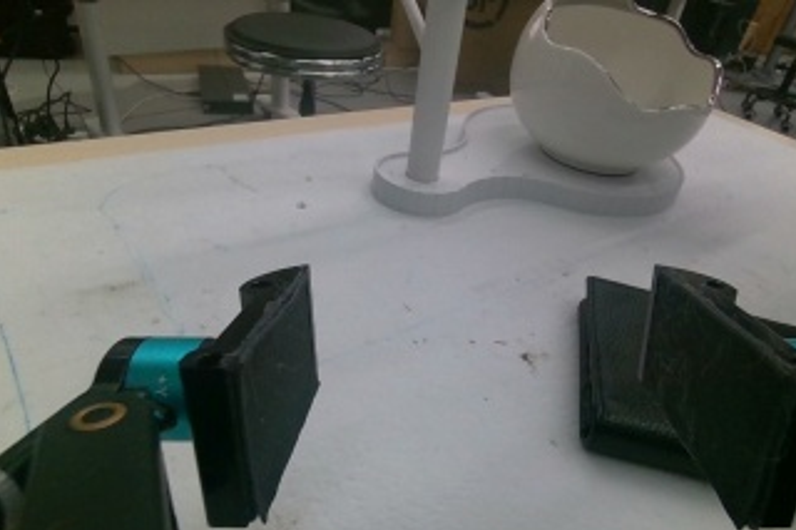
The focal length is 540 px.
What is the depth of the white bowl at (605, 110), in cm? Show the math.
Physical size ≈ 12.4 cm
Opposite edges: (519, 49), (699, 126)
Apparent size = √((699 - 519)² + (126 - 49)²) = 196 px
Distance = focal length × physical size / apparent size = 540 × 12.4 / 196 = 34.2 cm
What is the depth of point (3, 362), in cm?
18.9
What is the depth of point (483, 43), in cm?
243.7
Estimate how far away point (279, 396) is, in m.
0.086
